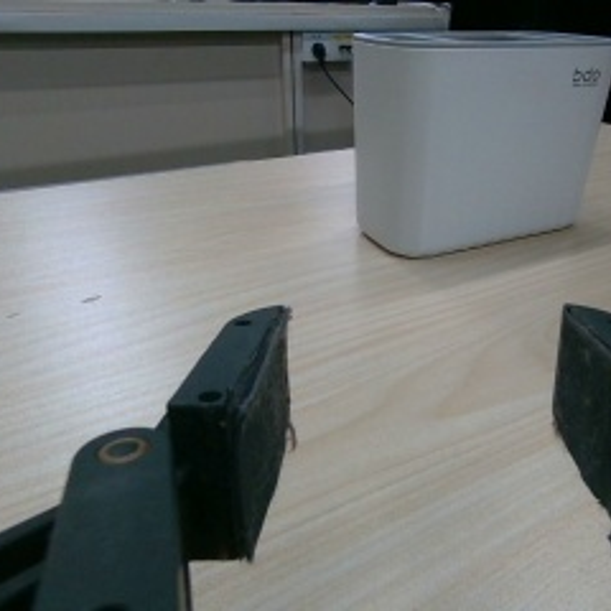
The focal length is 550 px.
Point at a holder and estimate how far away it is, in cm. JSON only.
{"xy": [484, 136], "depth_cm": 29.0}
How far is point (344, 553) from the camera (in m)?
0.148
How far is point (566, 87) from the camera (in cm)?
29.9
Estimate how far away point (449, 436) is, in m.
0.190
